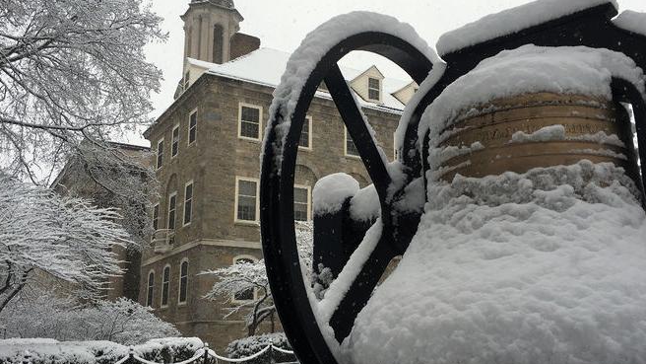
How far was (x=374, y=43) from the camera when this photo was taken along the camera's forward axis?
1.62m

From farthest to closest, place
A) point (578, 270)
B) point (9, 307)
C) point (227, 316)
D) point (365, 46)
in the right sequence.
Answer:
point (227, 316), point (9, 307), point (365, 46), point (578, 270)

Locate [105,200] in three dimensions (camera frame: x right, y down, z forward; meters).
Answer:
(-5.10, 0.44, 14.64)

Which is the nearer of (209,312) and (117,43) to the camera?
(117,43)

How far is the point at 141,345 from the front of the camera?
606 inches

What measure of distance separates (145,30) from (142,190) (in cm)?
365

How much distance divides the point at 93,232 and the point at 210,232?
28.5ft

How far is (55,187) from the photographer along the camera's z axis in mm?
14160

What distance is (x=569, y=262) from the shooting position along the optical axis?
44.7 inches

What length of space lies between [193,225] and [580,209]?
22.5m

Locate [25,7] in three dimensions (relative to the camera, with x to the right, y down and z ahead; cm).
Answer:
(-471, -276, 992)

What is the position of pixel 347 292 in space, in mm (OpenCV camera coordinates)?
(63, 287, 1601)

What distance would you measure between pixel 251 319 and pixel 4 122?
1255 cm

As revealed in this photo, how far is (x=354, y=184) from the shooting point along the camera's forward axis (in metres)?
1.93

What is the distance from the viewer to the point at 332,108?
82.8 feet

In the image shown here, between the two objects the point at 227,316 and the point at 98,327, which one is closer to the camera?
the point at 98,327

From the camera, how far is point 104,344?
576 inches

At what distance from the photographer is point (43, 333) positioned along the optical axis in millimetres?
17610

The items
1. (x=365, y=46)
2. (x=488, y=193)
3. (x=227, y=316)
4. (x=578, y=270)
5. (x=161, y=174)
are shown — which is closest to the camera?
(x=578, y=270)

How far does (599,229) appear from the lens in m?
1.20

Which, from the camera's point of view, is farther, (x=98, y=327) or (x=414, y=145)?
(x=98, y=327)

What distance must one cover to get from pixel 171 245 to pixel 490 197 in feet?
82.0

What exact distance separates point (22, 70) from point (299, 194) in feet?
45.2
